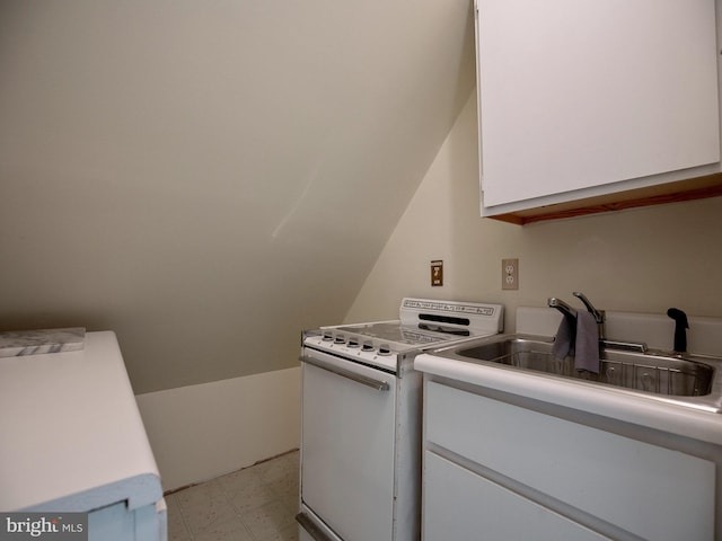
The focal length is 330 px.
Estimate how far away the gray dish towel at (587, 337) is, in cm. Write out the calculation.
Edges: (586, 310), (586, 372)
Physical span ≈ 19.9 cm
Span in the image = 372 - 310 = 62 px
Distance = focal length · physical span / span in the image = 330 · 19.9 / 62 = 105.9 cm
